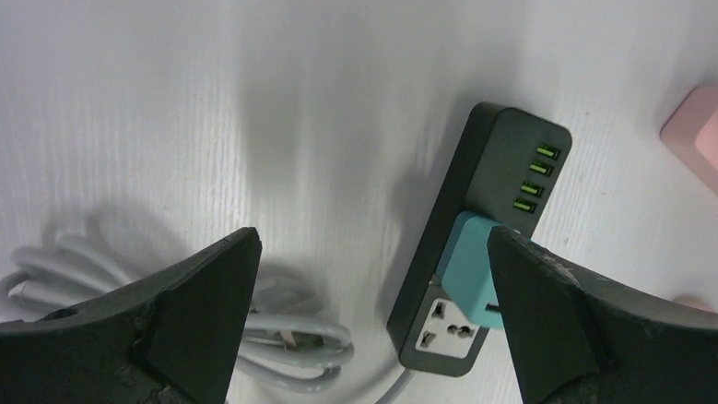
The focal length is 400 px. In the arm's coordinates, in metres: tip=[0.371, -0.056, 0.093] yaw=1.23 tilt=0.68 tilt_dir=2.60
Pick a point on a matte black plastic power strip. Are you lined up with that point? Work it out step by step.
Matte black plastic power strip: at (514, 146)
Where the gripper would land, going straight down: (352, 186)
Gap right in the picture ≈ 0.081 m
Gap up in the picture ≈ 0.025 m
Picture right, in the arm's axes = (cos(yaw), sin(yaw)) = (cos(1.23), sin(1.23)) = (0.334, 0.942)
Picture up, in the arm's axes = (-sin(yaw), cos(yaw)) = (-0.942, 0.334)
Move = gap right × picture right + gap up × picture up = 0.081 × (0.334, 0.942) + 0.025 × (-0.942, 0.334) = (0.004, 0.085) m
Goal = tip + move = (0.371, -0.056) + (0.004, 0.085) = (0.375, 0.029) m
Distance to move = √(0.004² + 0.085²) = 0.085 m
Lined up (within 0.02 m)? 0.085 ≥ 0.02, so no
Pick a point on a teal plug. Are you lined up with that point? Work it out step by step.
Teal plug: at (463, 266)
Where the gripper would land, going straight down: (352, 186)
Gap right in the picture ≈ 0.046 m
Gap up in the picture ≈ -0.028 m
Picture right, in the arm's axes = (cos(yaw), sin(yaw)) = (cos(1.23), sin(1.23)) = (0.334, 0.942)
Picture up, in the arm's axes = (-sin(yaw), cos(yaw)) = (-0.942, 0.334)
Move = gap right × picture right + gap up × picture up = 0.046 × (0.334, 0.942) + (-0.028) × (-0.942, 0.334) = (0.042, 0.034) m
Goal = tip + move = (0.371, -0.056) + (0.042, 0.034) = (0.413, -0.022) m
Distance to move = √(0.042² + 0.034²) = 0.054 m
Lined up (within 0.02 m)? 0.054 ≥ 0.02, so no
